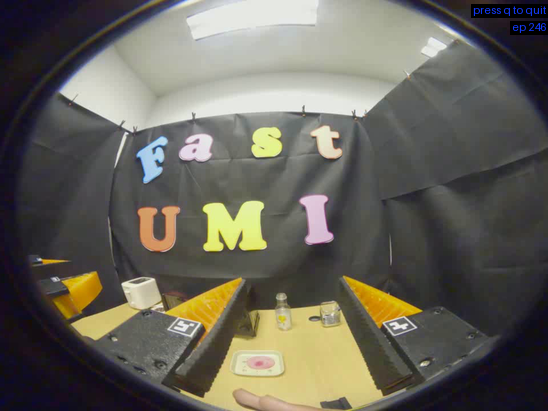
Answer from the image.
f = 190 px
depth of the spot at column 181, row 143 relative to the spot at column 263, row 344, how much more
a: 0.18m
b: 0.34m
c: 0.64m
c

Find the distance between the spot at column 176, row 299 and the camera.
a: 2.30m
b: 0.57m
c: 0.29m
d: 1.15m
b

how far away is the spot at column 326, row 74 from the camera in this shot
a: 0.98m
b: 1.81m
b

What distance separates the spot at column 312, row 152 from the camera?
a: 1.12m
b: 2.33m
a

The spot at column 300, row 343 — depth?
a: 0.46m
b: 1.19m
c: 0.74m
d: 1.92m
a

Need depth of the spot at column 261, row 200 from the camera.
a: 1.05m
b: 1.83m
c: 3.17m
a

